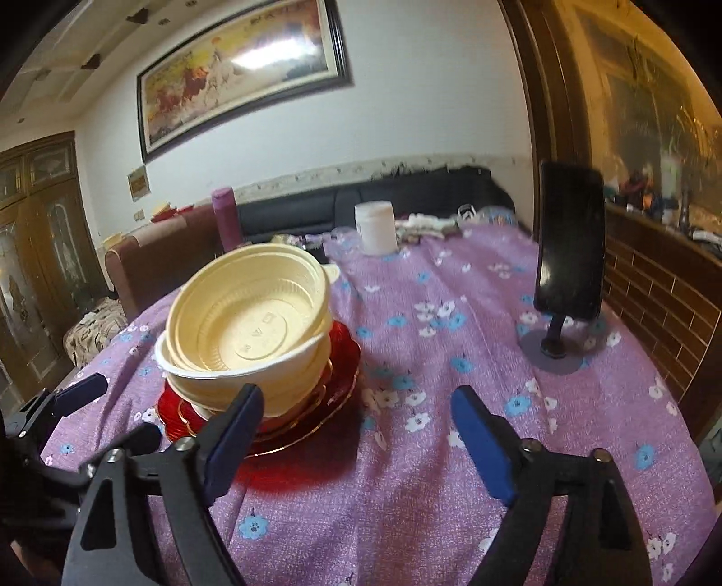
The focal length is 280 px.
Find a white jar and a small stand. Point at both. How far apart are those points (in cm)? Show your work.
White jar: at (376, 226), depth ≈ 55.6 cm
Small stand: at (570, 253), depth ≈ 20.7 cm
Gap in the image plane ≈ 20.5 cm
Depth gap = 55.6 - 20.7 = 34.9 cm
Straight-line distance = sqrt(gap in the image plane^2 + depth gap^2) = sqrt(20.5^2 + 34.9^2) = 40.5 cm
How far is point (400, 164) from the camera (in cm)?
157.5
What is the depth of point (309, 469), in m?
0.189
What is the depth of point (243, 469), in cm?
18.9
